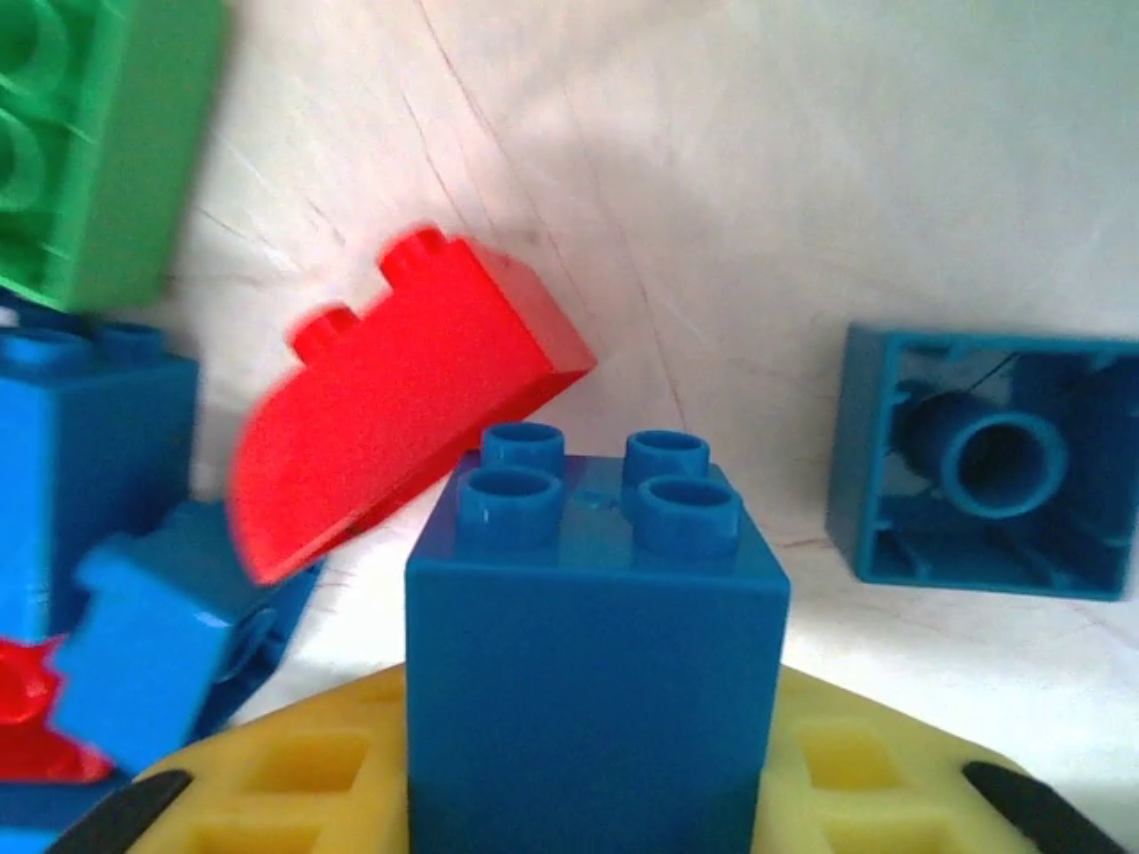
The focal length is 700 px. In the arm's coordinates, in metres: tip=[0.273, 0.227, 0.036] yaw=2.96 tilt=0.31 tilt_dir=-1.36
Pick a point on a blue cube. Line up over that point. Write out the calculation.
Blue cube: pixel (595, 607)
Going straight down, the gripper lands at: (590, 608)
Gap right in the picture ≈ 0.006 m
Gap up in the picture ≈ 0.029 m
Picture right, in the arm's axes = (cos(yaw), sin(yaw)) = (cos(2.96), sin(2.96)) = (-0.984, 0.181)
Picture up, in the arm's axes = (-sin(yaw), cos(yaw)) = (-0.181, -0.984)
Move = gap right × picture right + gap up × picture up = 0.006 × (-0.984, 0.181) + 0.029 × (-0.181, -0.984) = (-0.011, -0.027) m
New position = tip + move = (0.273, 0.227) + (-0.011, -0.027) = (0.262, 0.200) m
Length of the move = √((-0.011)² + (-0.027)²) = 0.029 m
Lined up before moving (within 0.02 m)? 0.029 ≥ 0.02, so no
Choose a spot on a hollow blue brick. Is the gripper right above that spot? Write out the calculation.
Hollow blue brick: pixel (990, 463)
Going straight down, the gripper lands at: (590, 608)
Gap right in the picture ≈ 0.055 m
Gap up in the picture ≈ 0.029 m
Picture right, in the arm's axes = (cos(yaw), sin(yaw)) = (cos(2.96), sin(2.96)) = (-0.984, 0.181)
Picture up, in the arm's axes = (-sin(yaw), cos(yaw)) = (-0.181, -0.984)
Move = gap right × picture right + gap up × picture up = 0.055 × (-0.984, 0.181) + 0.029 × (-0.181, -0.984) = (-0.059, -0.019) m
New position = tip + move = (0.273, 0.227) + (-0.059, -0.019) = (0.214, 0.208) m
Length of the move = √((-0.059)² + (-0.019)²) = 0.062 m
Lined up (within 0.02 m)? 0.062 ≥ 0.02, so no
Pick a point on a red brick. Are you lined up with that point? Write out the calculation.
Red brick: pixel (410, 401)
Going straight down, the gripper lands at: (590, 608)
Gap right in the picture ≈ -0.018 m
Gap up in the picture ≈ 0.040 m
Picture right, in the arm's axes = (cos(yaw), sin(yaw)) = (cos(2.96), sin(2.96)) = (-0.984, 0.181)
Picture up, in the arm's axes = (-sin(yaw), cos(yaw)) = (-0.181, -0.984)
Move = gap right × picture right + gap up × picture up = -0.018 × (-0.984, 0.181) + 0.040 × (-0.181, -0.984) = (0.010, -0.043) m
New position = tip + move = (0.273, 0.227) + (0.010, -0.043) = (0.283, 0.184) m
Length of the move = √(0.010² + (-0.043)²) = 0.044 m
Lined up (within 0.02 m)? 0.044 ≥ 0.02, so no
